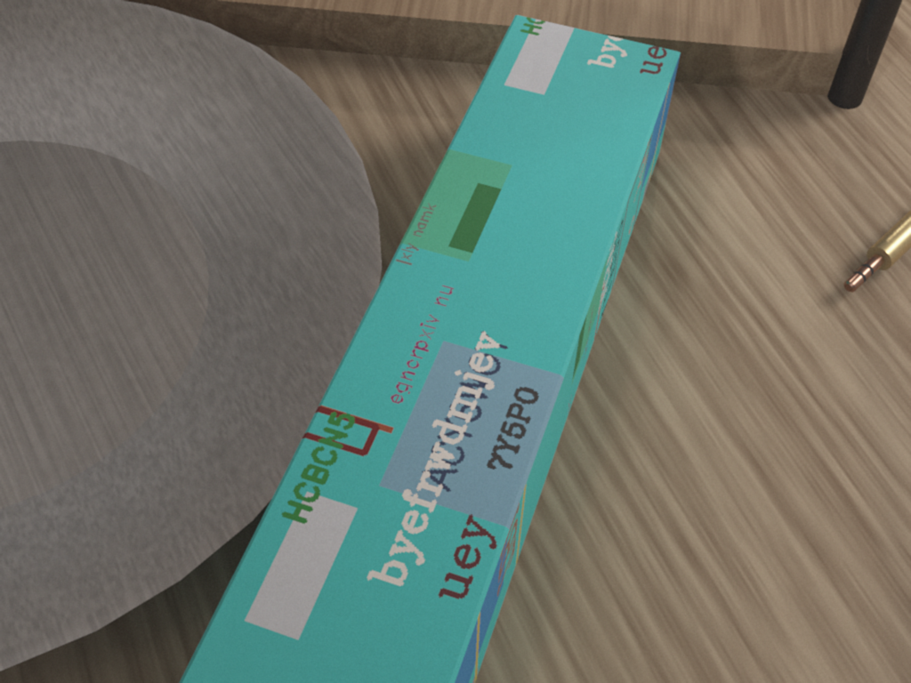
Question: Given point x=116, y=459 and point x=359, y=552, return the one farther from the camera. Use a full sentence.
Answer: Between point x=116, y=459 and point x=359, y=552, the more distant from the lens is point x=116, y=459.

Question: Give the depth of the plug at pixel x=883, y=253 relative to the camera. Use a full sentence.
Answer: The picture puts the plug at pixel x=883, y=253 at a depth of 29.0 cm.

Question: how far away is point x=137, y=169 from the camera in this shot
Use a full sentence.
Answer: In this image, the depth of point x=137, y=169 is roughly 31.0 cm.

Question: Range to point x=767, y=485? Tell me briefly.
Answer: The picture puts point x=767, y=485 at a depth of 25.8 cm.

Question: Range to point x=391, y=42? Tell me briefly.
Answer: Point x=391, y=42 appears at a camera distance of 33.9 cm.

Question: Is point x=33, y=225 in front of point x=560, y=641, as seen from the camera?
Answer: Nope.

